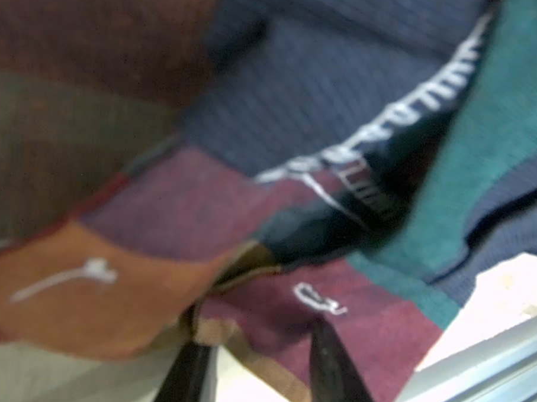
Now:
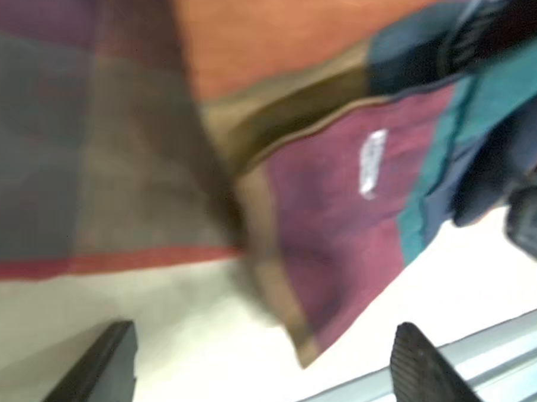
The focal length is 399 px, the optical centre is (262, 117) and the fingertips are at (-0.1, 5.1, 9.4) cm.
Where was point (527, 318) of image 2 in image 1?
[502, 337]
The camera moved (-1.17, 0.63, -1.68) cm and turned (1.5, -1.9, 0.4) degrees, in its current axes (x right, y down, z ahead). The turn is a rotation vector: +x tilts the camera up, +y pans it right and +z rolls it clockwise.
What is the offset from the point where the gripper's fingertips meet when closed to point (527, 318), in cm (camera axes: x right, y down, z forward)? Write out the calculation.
Same point in image 1: (502, 337)
Lens distortion: small
With the camera's turn undone = (502, 337) rotated by (-1.5, 1.9, -0.4) degrees = (526, 354)
Parallax in y = 354 − 318 = 36 px
Pixels from centre = 354 − 117 = 237 px
Depth = (focal length × move down − pixels from centre × move ahead) / parallax = (399 × 0.63 − 237 × (-1.68)) / 36 = (251.37 − (-398.16)) / 36 = 649.53 / 36 = 18.0 cm
Right of the camera ≈ 12.1 cm
Down from the camera ≈ 8.5 cm
From the fingertips = (right, down, depth) − fingertips = (12.1, 8.5, 18.0) − (-0.1, 5.1, 9.4) = (12.2, 3.4, 8.6) cm
Between the fingers? no
